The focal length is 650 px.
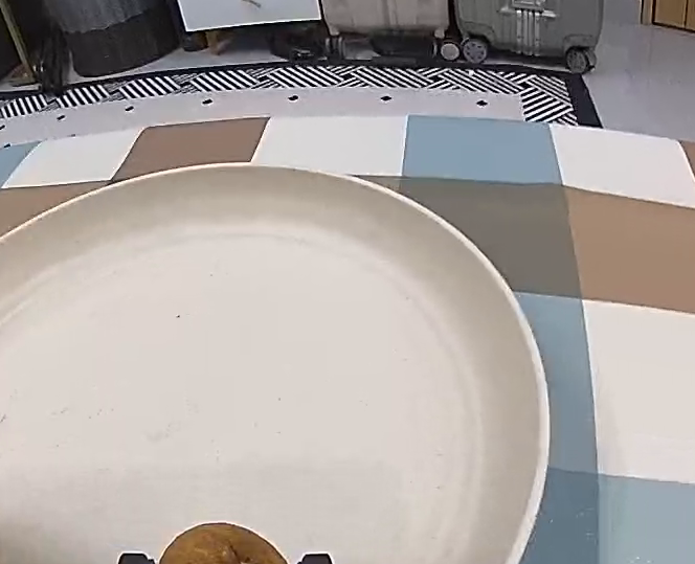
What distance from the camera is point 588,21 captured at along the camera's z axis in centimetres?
145.6

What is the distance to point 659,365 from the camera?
19.5 centimetres

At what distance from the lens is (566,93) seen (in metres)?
1.47

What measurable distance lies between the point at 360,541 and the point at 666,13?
2276mm

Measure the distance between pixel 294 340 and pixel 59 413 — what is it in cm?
8.0

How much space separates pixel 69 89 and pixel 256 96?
65.8 centimetres

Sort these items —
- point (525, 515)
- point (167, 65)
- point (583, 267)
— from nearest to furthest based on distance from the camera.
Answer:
point (525, 515)
point (583, 267)
point (167, 65)

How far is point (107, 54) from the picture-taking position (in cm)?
177.1

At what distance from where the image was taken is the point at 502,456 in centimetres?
15.0

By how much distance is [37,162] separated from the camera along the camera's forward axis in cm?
33.6

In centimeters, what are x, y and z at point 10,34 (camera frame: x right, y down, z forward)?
(-106.7, -90.2, 185.7)

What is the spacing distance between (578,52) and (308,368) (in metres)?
1.60

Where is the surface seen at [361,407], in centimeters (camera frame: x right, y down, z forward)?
(0.4, 3.5, 17.9)

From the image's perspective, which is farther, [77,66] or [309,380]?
[77,66]

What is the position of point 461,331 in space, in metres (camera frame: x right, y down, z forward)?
(0.033, 0.013, 0.183)

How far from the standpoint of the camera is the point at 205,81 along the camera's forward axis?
1.66 metres

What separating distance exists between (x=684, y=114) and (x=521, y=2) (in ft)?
1.55

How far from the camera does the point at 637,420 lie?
7.09 inches

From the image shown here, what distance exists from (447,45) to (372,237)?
1526 mm

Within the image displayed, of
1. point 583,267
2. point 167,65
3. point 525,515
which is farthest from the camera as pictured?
point 167,65

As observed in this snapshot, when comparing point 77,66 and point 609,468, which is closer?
point 609,468

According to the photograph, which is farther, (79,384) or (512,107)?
(512,107)

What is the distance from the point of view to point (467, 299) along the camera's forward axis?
0.19 metres
